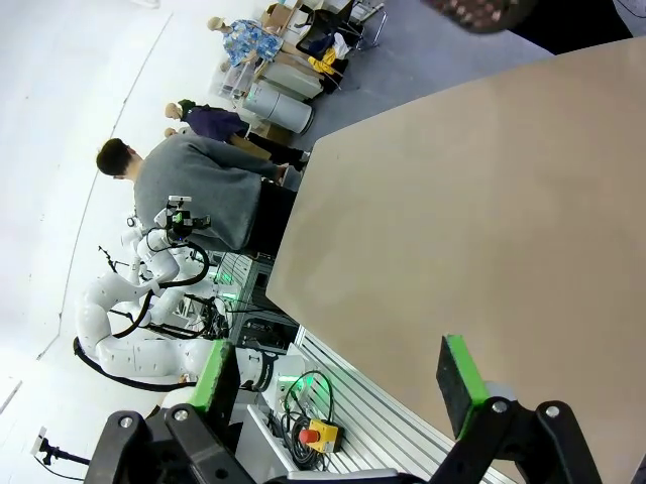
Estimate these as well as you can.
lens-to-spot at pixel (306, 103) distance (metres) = 4.58
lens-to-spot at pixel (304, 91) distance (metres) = 4.16
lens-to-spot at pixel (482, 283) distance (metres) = 0.48
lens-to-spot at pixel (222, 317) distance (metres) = 2.25
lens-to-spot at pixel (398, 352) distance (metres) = 0.60
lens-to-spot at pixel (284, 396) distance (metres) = 1.07
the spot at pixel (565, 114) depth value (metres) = 0.42
